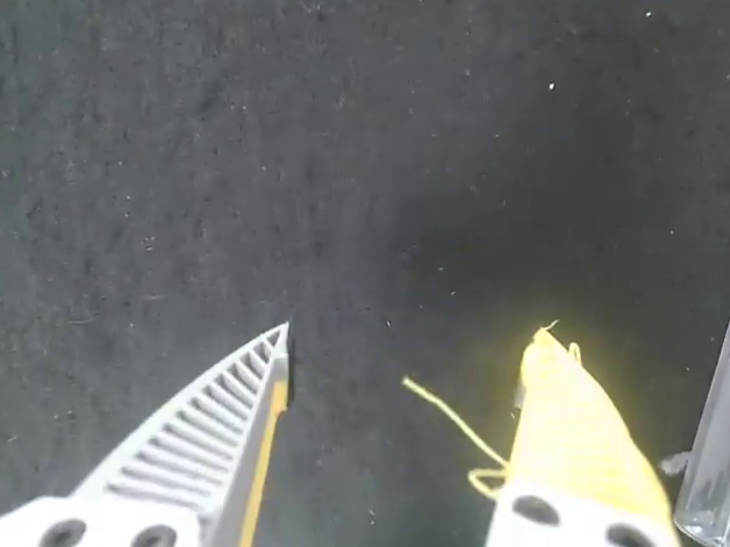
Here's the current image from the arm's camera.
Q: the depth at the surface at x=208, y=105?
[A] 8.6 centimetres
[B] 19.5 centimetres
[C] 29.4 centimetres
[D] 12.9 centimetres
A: [B]
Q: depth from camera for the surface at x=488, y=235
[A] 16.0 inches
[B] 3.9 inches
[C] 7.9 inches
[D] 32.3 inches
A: [C]
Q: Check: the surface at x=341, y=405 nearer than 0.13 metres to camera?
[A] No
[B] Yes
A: [A]
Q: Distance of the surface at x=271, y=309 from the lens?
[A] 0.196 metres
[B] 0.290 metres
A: [A]
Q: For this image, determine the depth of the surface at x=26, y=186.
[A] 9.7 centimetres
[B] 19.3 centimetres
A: [B]
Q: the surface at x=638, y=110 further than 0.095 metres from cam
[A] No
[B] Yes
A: [B]
